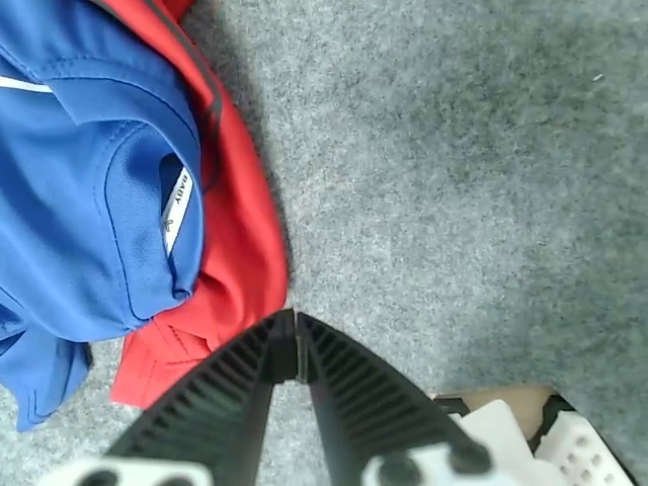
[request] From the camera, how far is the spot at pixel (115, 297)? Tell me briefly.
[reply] The spot at pixel (115, 297) is at a depth of 19.0 centimeters.
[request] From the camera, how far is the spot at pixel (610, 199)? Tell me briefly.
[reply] The spot at pixel (610, 199) is at a depth of 20.0 centimeters.
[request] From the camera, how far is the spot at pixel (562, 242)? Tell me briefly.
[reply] The spot at pixel (562, 242) is at a depth of 20.6 centimeters.
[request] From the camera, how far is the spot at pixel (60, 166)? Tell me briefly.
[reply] The spot at pixel (60, 166) is at a depth of 17.8 centimeters.
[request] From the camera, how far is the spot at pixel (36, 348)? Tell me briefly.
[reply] The spot at pixel (36, 348) is at a depth of 23.4 centimeters.
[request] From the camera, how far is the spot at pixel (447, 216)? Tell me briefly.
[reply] The spot at pixel (447, 216) is at a depth of 21.1 centimeters.
